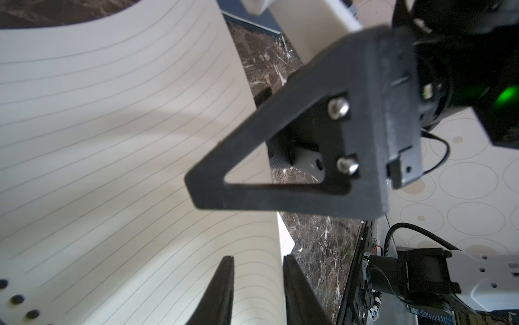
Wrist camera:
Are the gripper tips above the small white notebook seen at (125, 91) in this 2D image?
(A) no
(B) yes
(A)
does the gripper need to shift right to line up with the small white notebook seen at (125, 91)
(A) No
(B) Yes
(A)
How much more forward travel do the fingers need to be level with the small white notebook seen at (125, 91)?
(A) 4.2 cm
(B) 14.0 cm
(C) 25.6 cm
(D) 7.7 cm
(D)
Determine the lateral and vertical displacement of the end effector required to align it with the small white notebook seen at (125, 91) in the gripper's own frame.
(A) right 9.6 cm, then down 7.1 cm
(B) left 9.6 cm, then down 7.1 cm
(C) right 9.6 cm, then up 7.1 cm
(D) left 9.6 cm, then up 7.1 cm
(D)
